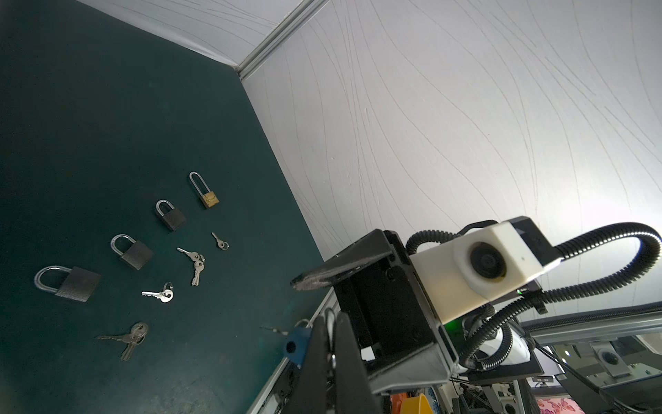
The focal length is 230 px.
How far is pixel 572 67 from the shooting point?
1.639 feet

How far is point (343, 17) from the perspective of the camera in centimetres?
65.3

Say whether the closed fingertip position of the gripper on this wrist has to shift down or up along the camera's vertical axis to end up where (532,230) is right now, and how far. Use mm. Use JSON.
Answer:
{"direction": "up", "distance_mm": 34}

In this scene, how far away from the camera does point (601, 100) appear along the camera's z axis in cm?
49.1

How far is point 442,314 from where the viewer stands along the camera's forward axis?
0.165 meters

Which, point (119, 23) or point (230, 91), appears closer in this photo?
point (119, 23)

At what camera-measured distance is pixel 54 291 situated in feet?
0.840

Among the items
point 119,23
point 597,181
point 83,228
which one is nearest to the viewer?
point 83,228

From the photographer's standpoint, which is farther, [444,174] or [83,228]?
[444,174]

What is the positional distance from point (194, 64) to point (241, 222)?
40.1 centimetres

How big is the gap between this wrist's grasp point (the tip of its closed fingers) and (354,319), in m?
0.107

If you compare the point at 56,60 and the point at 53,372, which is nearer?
the point at 53,372

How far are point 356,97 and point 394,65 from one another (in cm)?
12.7

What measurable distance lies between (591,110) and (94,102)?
0.948m

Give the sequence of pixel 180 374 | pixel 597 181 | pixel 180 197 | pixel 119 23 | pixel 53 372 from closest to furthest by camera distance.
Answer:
1. pixel 53 372
2. pixel 180 374
3. pixel 180 197
4. pixel 119 23
5. pixel 597 181

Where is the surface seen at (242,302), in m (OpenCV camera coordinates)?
(-0.163, 0.189, 0.451)

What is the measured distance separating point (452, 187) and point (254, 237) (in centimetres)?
52.5

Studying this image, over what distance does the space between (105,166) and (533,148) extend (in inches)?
33.30

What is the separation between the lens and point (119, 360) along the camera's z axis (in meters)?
0.282

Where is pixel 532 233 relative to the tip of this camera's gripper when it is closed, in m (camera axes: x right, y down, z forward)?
(0.117, -0.032, 0.037)

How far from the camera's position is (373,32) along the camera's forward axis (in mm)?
632

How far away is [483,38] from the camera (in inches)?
21.55

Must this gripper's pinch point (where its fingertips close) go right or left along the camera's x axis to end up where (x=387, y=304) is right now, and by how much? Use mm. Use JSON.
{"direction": "right", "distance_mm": 47}

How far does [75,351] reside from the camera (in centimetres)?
25.6

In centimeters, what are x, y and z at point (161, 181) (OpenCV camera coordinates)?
(-28.9, -2.7, 40.7)

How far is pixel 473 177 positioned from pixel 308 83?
53.7 cm

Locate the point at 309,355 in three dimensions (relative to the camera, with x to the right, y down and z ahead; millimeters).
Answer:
(-5, 45, 72)
